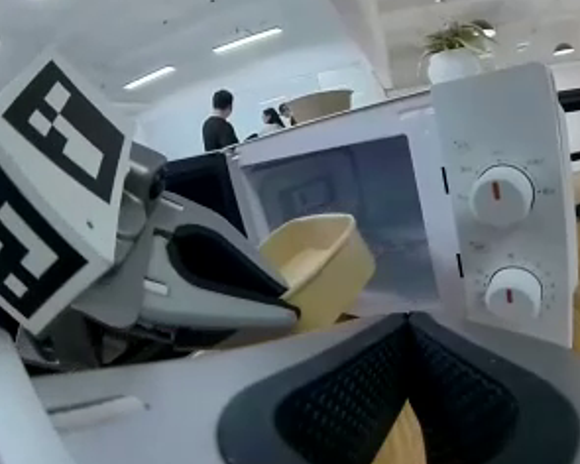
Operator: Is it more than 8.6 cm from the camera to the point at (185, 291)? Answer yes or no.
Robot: yes
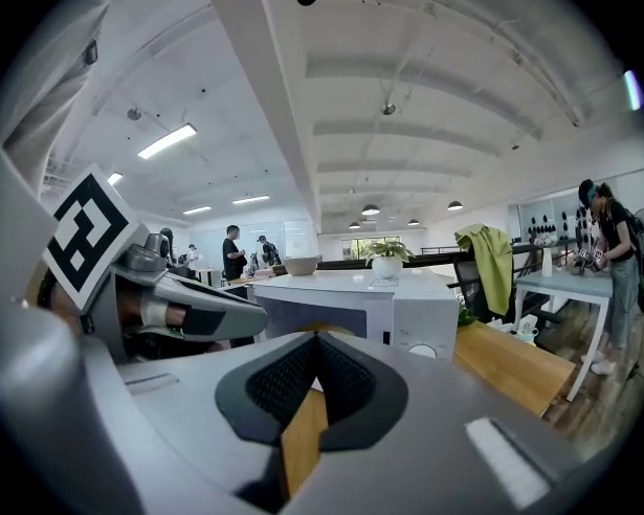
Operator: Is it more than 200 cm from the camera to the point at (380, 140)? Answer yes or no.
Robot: yes
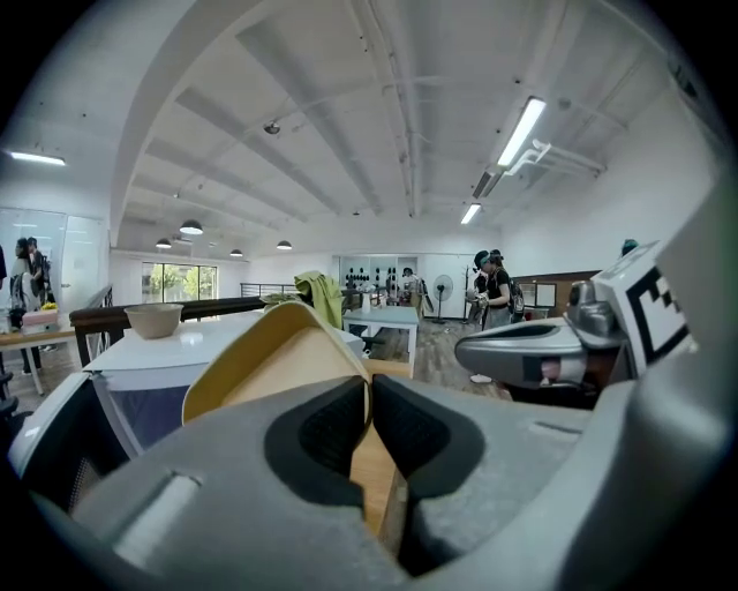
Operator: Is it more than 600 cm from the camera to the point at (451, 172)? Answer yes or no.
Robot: no
